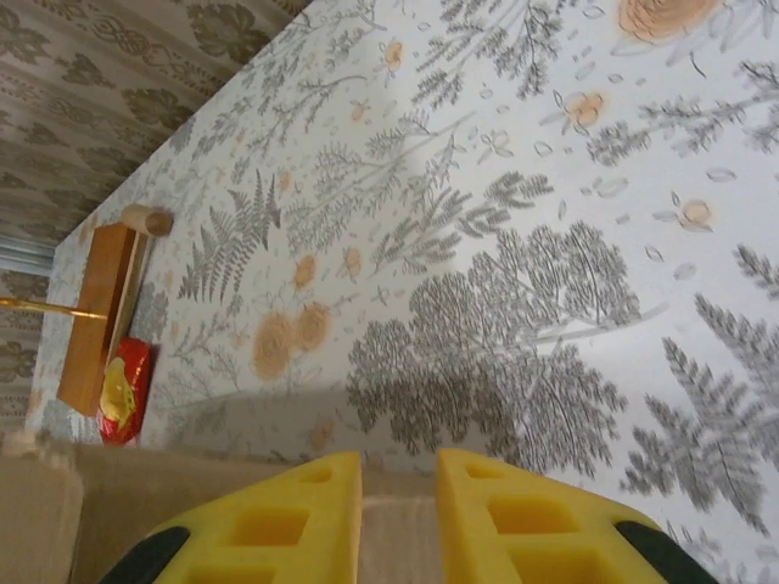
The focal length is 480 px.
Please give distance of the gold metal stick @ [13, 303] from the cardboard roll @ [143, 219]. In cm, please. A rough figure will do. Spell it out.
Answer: Sixteen centimetres.
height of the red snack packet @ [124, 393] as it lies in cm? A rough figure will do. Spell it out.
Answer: Two centimetres.
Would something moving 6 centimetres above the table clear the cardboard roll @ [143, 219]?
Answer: Yep.
